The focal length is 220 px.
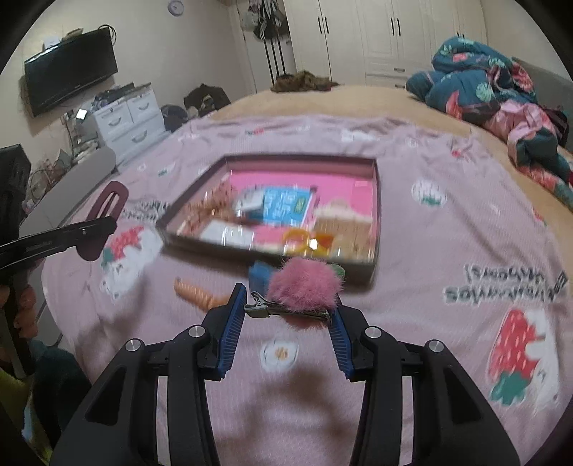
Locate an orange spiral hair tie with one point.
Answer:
(195, 291)

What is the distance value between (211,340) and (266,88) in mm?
3617

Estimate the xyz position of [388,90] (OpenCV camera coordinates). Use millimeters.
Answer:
(688, -962, 1107)

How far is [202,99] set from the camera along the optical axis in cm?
187.3

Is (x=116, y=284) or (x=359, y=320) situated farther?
(x=116, y=284)

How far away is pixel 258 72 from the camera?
8.716 ft

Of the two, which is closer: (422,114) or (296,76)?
(422,114)

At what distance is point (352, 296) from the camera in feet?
0.686

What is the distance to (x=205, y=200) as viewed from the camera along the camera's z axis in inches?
12.96

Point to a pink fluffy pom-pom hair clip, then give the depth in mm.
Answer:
(304, 287), 104 mm

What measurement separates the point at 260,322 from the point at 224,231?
130 mm

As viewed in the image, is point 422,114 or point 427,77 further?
point 427,77

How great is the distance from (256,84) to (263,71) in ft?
0.799

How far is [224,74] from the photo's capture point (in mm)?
2317

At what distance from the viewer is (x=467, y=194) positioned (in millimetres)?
266

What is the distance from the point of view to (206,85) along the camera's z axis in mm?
1902

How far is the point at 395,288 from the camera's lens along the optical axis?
0.669 ft

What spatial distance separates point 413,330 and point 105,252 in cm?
48.6

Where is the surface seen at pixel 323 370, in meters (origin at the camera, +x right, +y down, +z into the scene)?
(0.033, 0.115, 0.160)
